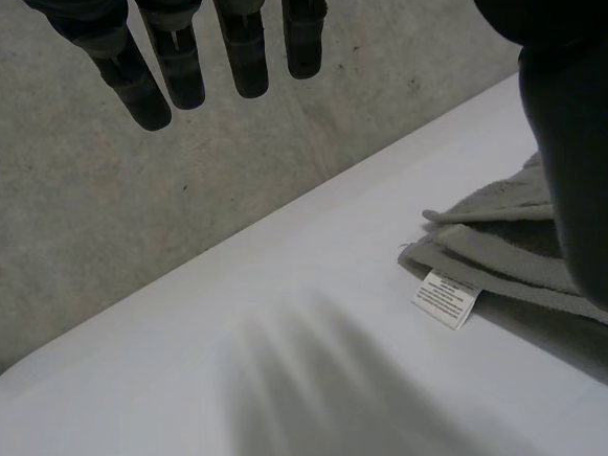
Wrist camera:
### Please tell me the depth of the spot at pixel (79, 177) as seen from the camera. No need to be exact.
23 in

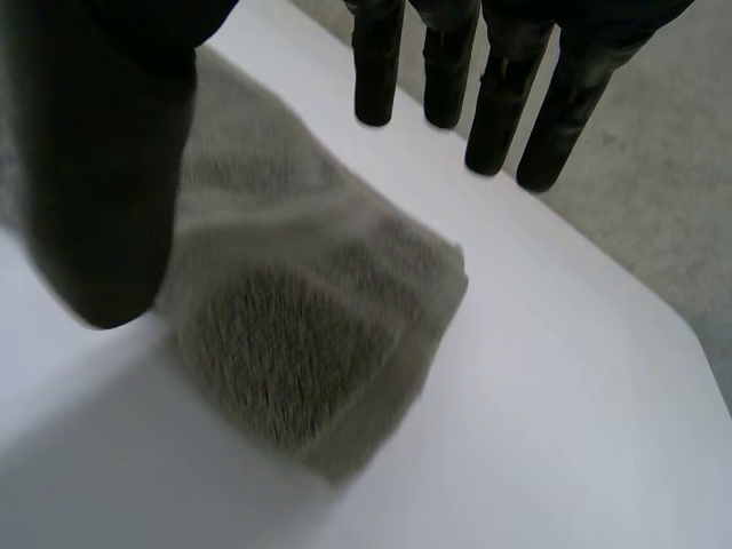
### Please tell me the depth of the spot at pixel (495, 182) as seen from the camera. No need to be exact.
22 in

